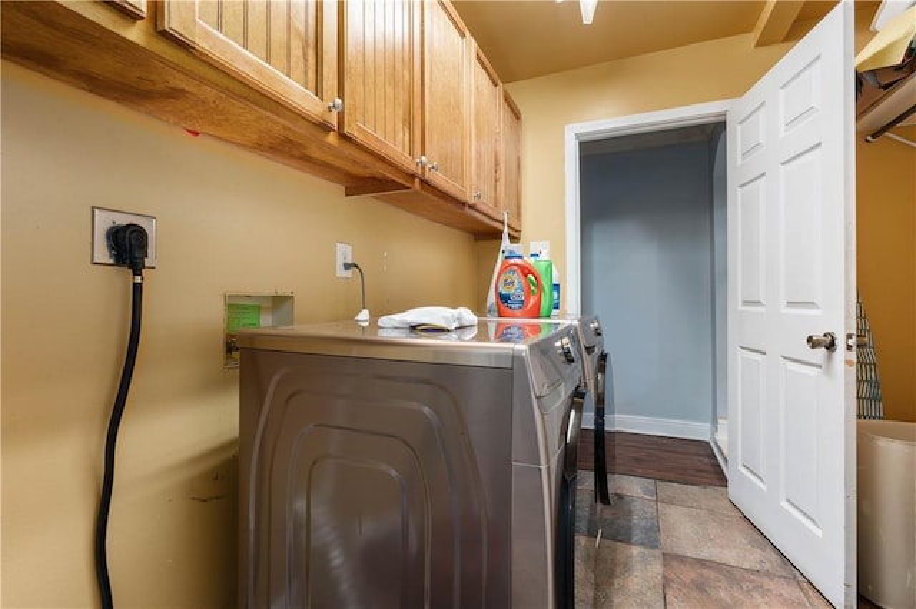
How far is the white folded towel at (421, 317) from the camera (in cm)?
95.4
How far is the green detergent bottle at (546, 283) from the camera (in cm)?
164.4
